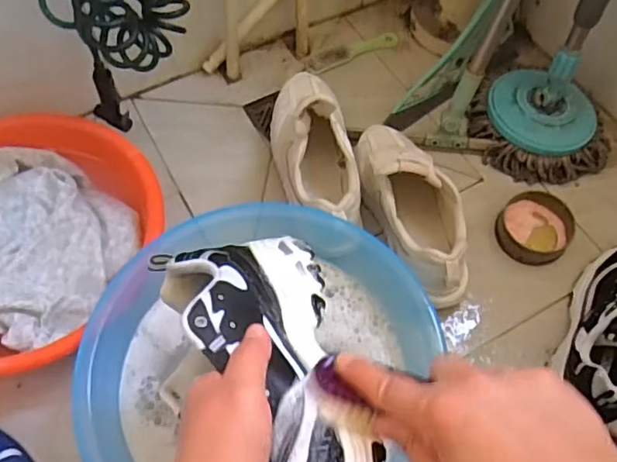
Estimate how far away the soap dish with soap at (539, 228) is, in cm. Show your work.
Edges: (494, 228), (575, 228)
Physical size across the line of sight ≈ 11.1 cm
Apparent size = 575 − 494 = 81 px
Focal length ≈ 580 px
Depth = focal length × physical size / apparent size = 580 × 11.1 / 81 = 79.5 cm
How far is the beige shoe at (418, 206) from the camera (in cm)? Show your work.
Edges: (365, 130), (463, 295)
Physical size across the line of sight ≈ 24.8 cm
Apparent size = √((463 − 365)² + (295 − 130)²) = 192 px
Depth = focal length × physical size / apparent size = 580 × 24.8 / 192 = 74.9 cm
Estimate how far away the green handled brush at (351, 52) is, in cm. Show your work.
Edges: (304, 69), (397, 35)
Physical size across the line of sight ≈ 16.4 cm
Apparent size = √((397 − 304)² + (69 − 35)²) = 99 px
Depth = focal length × physical size / apparent size = 580 × 16.4 / 99 = 96.1 cm
